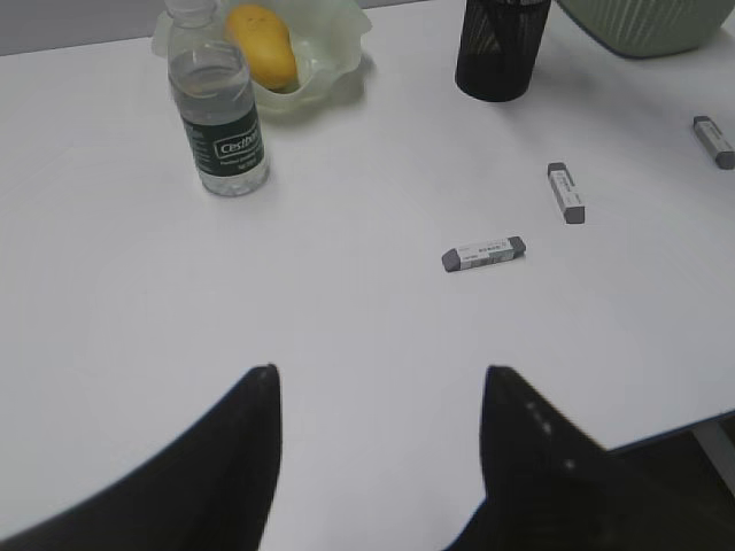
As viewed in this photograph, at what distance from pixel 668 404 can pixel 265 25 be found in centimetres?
48.2

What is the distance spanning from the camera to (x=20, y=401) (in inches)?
14.26

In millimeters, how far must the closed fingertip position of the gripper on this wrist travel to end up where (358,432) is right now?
245

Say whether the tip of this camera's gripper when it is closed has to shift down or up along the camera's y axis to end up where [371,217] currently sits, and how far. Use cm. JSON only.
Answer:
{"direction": "up", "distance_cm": 6.4}

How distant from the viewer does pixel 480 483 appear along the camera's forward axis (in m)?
0.33

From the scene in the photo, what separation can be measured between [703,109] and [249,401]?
0.62 meters

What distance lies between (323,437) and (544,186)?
0.29 m

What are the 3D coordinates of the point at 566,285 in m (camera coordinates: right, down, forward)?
(0.150, 0.023, 0.429)

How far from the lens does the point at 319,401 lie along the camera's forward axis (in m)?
0.36

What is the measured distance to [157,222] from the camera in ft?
1.52

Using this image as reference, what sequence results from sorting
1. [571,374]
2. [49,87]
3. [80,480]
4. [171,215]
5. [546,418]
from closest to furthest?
[546,418] → [80,480] → [571,374] → [171,215] → [49,87]

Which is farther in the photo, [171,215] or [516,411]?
[171,215]

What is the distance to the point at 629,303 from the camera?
42.0cm

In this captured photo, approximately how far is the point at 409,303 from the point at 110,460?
8.53 inches

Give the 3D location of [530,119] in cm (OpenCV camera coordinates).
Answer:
(15.9, -13.4, 55.9)

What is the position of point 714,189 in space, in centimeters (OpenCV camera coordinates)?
(30.3, -5.7, 49.9)

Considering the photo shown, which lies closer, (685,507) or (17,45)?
(685,507)

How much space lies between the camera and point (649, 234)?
1.521 ft

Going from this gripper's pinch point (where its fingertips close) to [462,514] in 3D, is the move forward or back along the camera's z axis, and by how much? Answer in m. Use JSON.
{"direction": "forward", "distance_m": 0.203}

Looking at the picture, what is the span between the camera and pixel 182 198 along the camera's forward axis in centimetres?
48.2

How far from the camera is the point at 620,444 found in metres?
0.35

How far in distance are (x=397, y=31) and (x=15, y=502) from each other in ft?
1.89

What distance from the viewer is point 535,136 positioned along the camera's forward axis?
1.780ft

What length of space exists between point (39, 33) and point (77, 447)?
47.7 cm

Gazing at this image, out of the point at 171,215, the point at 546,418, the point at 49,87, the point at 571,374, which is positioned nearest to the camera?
the point at 546,418

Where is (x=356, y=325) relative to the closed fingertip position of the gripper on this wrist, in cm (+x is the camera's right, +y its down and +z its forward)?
(-1.1, 1.8, 28.2)

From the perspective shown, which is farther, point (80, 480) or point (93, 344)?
point (93, 344)
